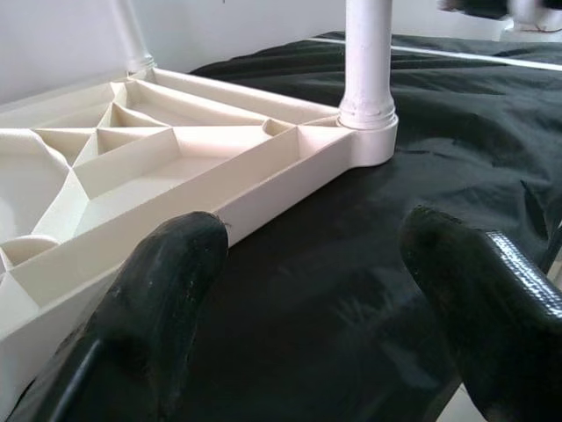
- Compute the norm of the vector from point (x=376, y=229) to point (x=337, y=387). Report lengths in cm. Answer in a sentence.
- The distance is about 11.9cm.
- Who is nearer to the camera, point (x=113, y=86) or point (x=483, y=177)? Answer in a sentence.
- Point (x=483, y=177) sits closer.
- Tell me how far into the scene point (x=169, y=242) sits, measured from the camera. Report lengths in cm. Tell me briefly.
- Approximately 7.5cm.
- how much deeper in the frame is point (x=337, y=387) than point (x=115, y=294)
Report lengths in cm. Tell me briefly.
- About 11.0cm further away.
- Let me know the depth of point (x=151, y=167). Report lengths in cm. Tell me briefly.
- 34.6cm from the camera.
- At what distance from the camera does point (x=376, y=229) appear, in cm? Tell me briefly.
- Roughly 25.7cm from the viewpoint.
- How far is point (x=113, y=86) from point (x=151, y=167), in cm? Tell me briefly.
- Just about 26.0cm.
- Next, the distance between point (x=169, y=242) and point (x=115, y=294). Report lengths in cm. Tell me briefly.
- Around 1.6cm, point to point.
